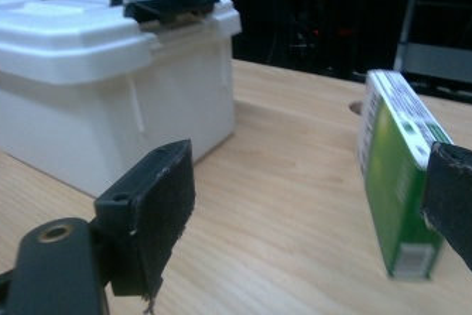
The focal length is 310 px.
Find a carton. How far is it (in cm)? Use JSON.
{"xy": [397, 173], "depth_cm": 18.2}
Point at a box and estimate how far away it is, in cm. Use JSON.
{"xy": [98, 75], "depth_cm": 17.8}
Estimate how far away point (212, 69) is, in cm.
28.5
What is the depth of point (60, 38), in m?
0.168
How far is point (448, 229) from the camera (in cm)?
8.5
